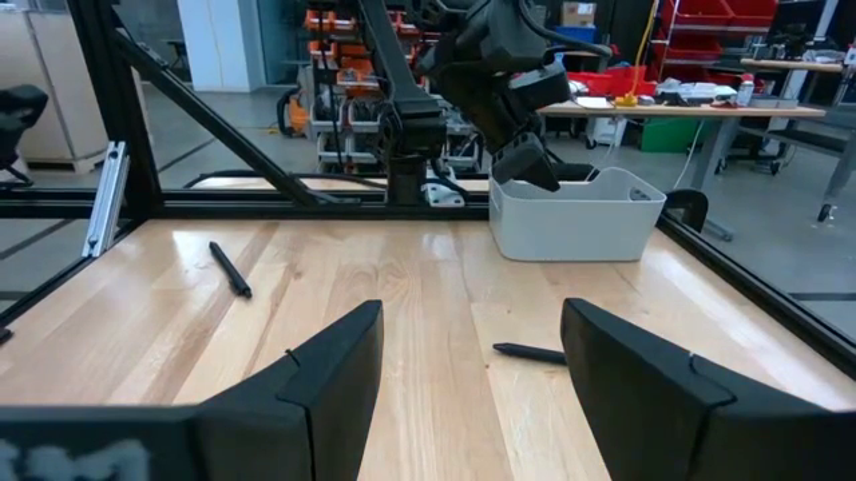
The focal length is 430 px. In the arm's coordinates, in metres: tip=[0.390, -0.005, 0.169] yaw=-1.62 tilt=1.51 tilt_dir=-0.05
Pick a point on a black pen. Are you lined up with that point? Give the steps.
Black pen: at (242, 289)
Spot straight below the gripper: below the picture
Error right in the picture ≈ -0.197 m
Error up in the picture ≈ 0.286 m
Picture right, in the arm's axes = (cos(yaw), sin(yaw)) = (cos(-1.62), sin(-1.62)) = (-0.049, -0.999)
Picture up, in the arm's axes = (-sin(yaw), cos(yaw)) = (0.999, -0.049)
Move = error right · picture right + error up · picture up = -0.197 · (-0.049, -0.999) + 0.286 · (0.999, -0.049) = (0.295, 0.183) m
New position = tip + move = (0.390, -0.005) + (0.295, 0.183) = (0.685, 0.178) m
Distance to move = √(0.295² + 0.183²) = 0.347 m
Lined up (within 0.02 m)? 0.347 ≥ 0.02, so no
